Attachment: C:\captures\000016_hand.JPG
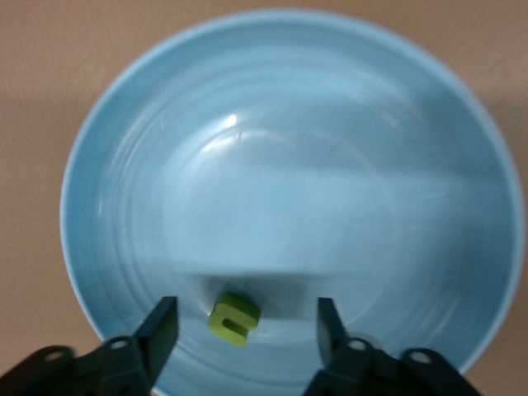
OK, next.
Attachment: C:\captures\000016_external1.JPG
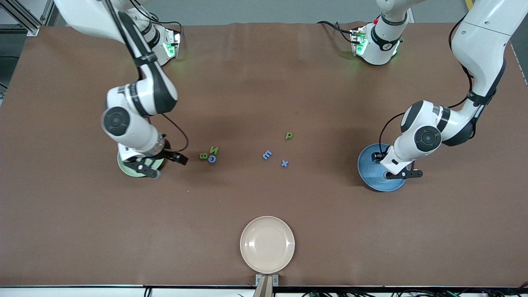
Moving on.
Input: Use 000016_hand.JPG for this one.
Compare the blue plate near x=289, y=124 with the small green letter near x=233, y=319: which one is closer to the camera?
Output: the blue plate
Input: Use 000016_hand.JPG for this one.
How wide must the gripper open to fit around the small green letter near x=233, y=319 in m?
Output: 0.024 m
